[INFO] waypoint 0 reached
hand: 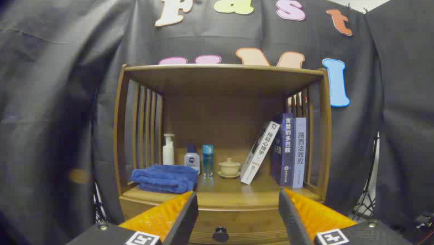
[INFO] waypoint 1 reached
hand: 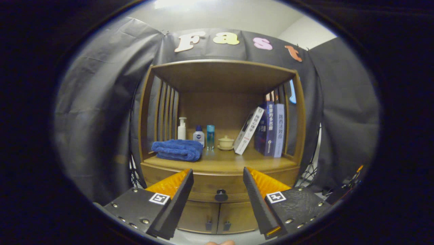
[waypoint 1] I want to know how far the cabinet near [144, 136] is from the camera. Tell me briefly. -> Around 314 millimetres.
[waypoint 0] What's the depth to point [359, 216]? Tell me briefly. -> Approximately 823 millimetres.
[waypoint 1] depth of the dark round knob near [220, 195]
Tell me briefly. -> Approximately 270 millimetres.
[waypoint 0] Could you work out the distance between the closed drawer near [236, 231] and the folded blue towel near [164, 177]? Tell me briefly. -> Estimated: 253 millimetres.
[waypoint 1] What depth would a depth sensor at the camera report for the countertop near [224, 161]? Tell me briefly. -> 384 millimetres, roughly.
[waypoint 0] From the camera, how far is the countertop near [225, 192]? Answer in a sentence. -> That's 497 millimetres.
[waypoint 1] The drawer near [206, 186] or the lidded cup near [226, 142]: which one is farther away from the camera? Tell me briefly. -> The lidded cup, by depth.
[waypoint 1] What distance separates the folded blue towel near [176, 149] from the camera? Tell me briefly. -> About 353 millimetres.
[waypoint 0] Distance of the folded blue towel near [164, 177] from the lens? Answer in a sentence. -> I'd say 470 millimetres.
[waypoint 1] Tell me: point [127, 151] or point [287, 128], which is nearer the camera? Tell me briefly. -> Should be point [287, 128].
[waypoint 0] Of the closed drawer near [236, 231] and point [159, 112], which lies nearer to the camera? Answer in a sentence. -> It looks like the closed drawer near [236, 231] is nearer.
